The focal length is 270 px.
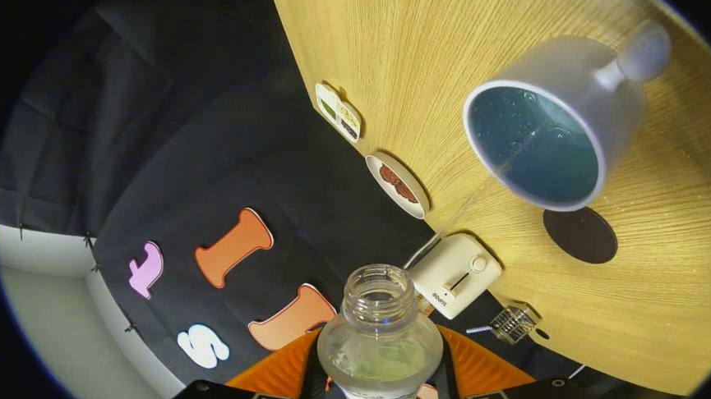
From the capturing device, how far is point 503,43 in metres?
0.169

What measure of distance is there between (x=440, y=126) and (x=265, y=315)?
0.804 metres

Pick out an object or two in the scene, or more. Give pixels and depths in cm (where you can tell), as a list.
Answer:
- dark round coaster [580, 235]: 24.3 cm
- wooden table [669, 300]
- white cup [559, 120]
- clear plastic bottle [381, 345]

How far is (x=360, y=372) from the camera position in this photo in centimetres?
9.1

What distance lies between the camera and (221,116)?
0.984 m

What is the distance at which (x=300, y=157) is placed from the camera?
34.74 inches

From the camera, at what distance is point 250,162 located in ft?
2.993

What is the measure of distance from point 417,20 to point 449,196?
1.240ft

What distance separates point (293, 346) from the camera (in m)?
0.113

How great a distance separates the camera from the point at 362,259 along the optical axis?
30.20 inches

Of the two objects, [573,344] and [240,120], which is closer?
[573,344]

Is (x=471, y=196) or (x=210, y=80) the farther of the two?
(x=210, y=80)

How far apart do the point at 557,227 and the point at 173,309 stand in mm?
1266

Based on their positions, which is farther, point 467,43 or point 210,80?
point 210,80

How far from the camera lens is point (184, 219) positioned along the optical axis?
0.912 meters

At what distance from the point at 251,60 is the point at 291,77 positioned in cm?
28.2

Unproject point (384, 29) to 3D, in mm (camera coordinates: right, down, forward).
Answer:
(28, -244, 268)

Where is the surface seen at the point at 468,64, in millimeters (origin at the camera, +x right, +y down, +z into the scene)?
(110, -163, 226)
